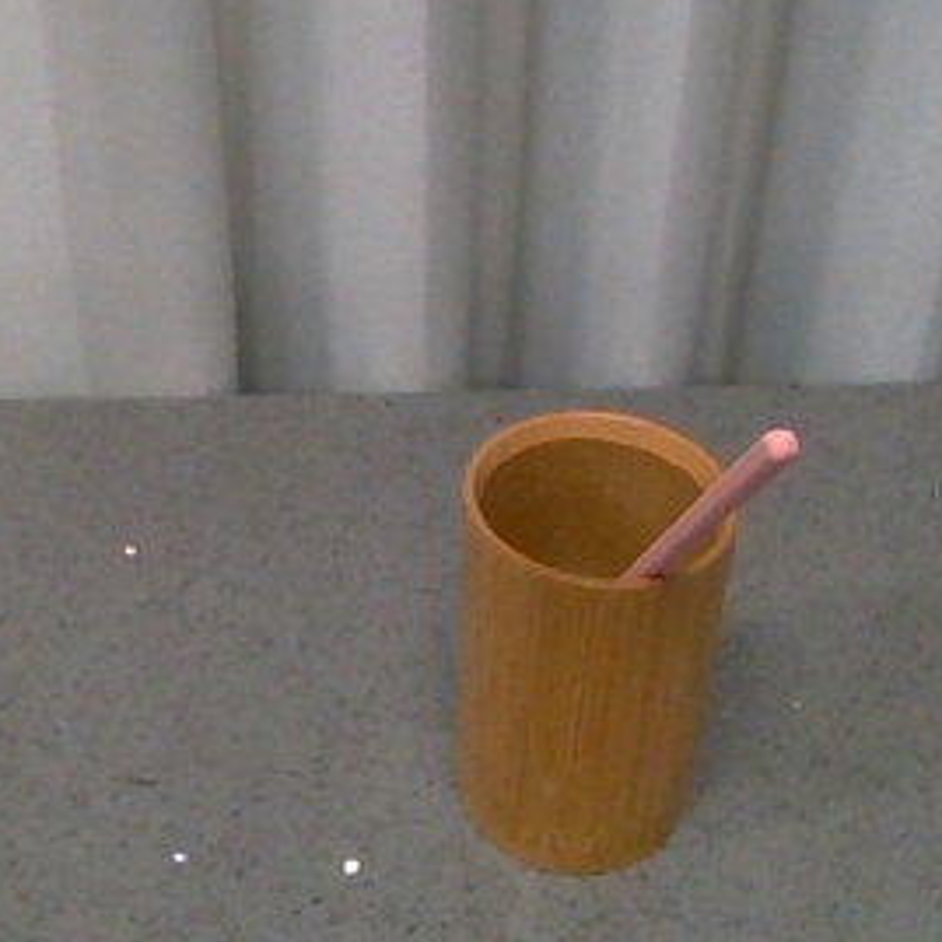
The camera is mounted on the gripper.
Give your best guess for how wide the cup at 586,667 is. I need it in meters. -> 0.07 m
The cup at 586,667 length, in meters? -> 0.15 m
